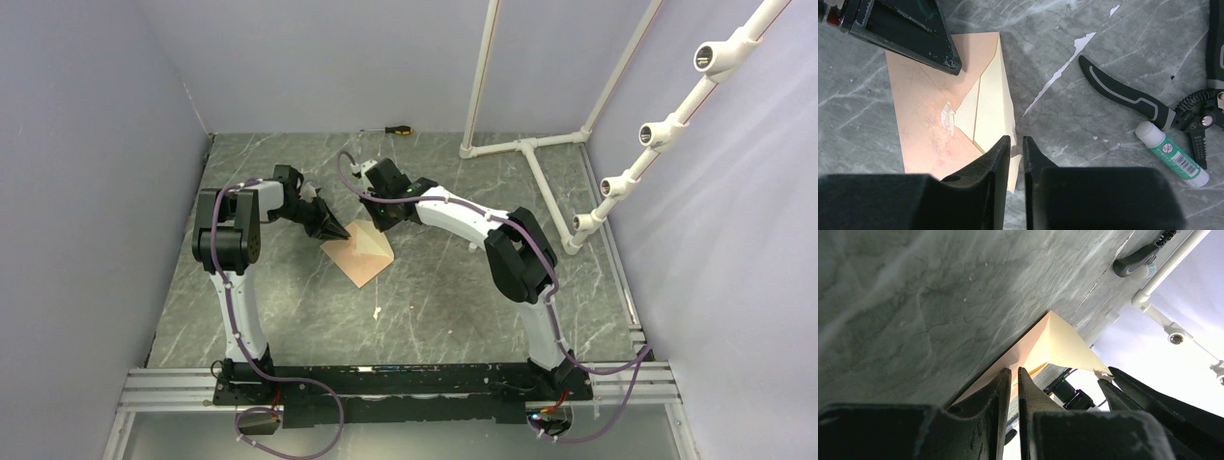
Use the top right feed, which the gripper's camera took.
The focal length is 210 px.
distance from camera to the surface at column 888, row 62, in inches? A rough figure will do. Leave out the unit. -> 8
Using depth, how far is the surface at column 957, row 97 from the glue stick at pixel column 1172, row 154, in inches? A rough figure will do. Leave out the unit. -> 8
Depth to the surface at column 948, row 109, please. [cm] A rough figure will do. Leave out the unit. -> 21
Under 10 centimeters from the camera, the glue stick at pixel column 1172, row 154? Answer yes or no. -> no
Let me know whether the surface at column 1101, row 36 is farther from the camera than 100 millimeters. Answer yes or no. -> yes
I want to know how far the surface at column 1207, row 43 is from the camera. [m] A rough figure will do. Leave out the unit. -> 0.18
